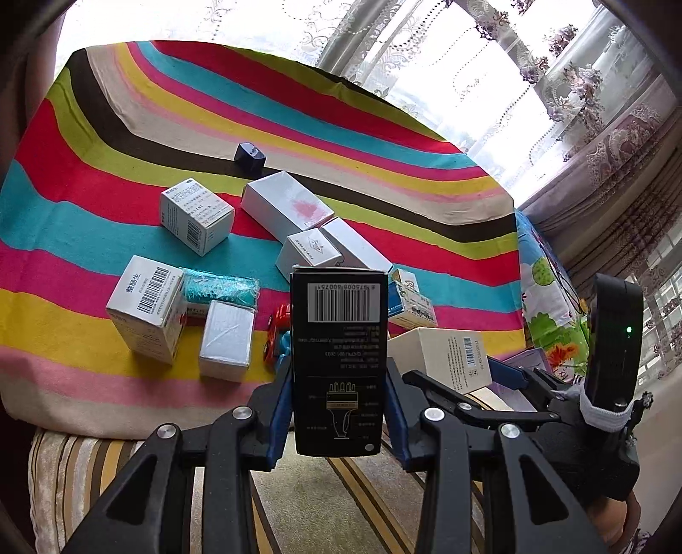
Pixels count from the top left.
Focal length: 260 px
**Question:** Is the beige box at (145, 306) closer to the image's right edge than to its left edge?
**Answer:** no

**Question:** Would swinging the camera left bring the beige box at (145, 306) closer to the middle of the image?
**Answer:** yes

